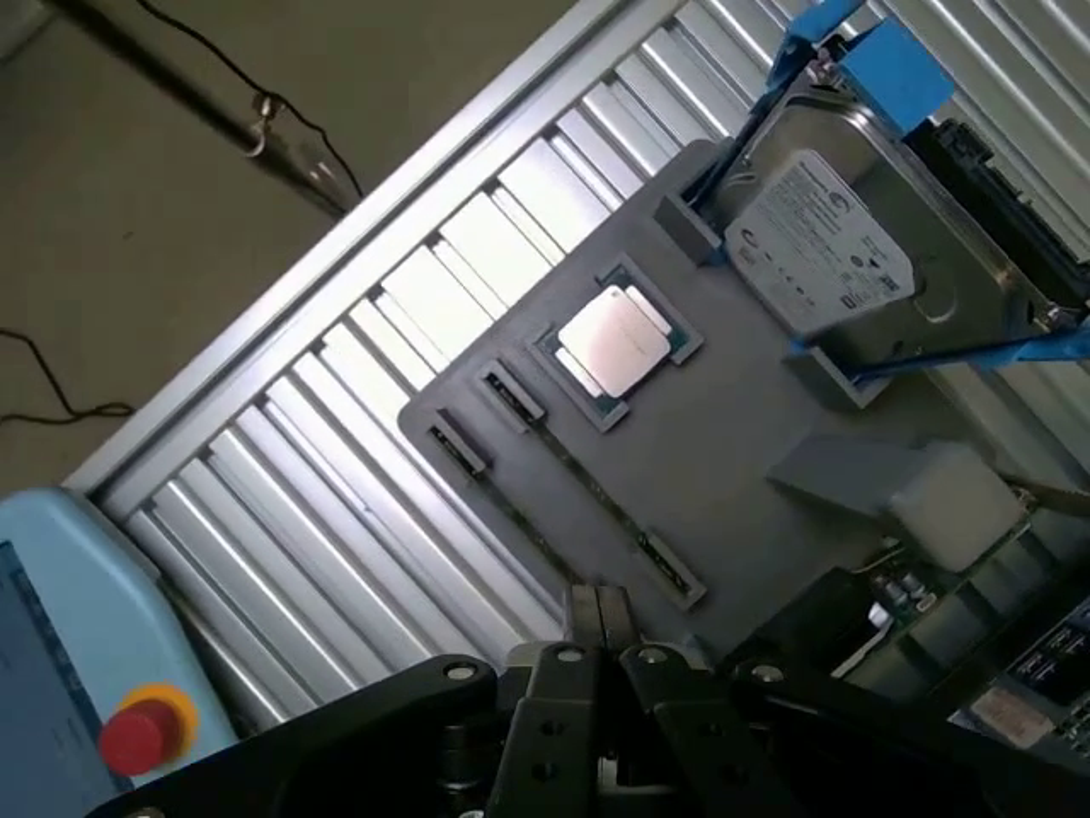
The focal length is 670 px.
Q1. If the red stop button located at x=142, y=733 were pushed straight away from the square processor located at x=615, y=336, which way would it move from the camera's view, left or right?
A1. Left

Q2. To get the red stop button located at x=142, y=733 out of the picture by the longest sideways route, do I slide it left or right?
A2. Right

